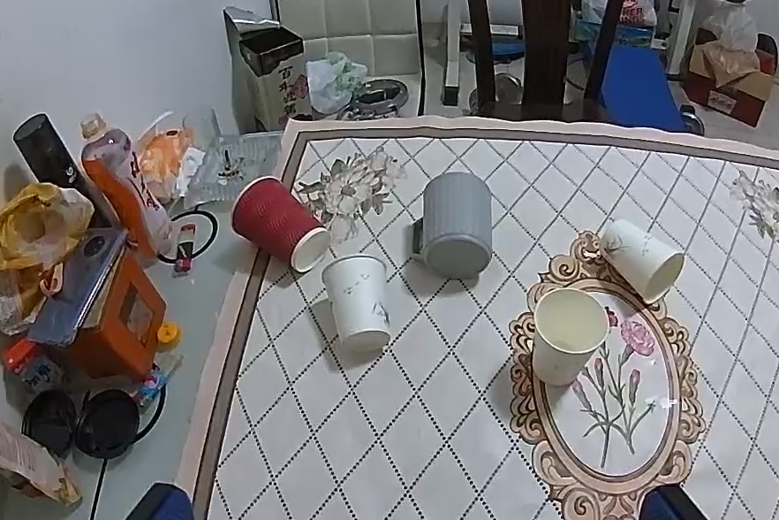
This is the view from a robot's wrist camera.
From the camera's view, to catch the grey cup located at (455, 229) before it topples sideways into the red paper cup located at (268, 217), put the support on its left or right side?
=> Left.
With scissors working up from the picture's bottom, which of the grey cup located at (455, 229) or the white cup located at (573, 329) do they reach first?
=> The white cup.
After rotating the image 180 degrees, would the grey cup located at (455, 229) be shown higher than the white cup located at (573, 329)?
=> No.
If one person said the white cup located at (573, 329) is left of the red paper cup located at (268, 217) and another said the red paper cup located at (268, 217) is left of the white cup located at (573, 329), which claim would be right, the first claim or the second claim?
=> The second claim.
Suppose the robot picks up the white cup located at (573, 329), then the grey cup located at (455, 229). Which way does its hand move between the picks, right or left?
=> Left.
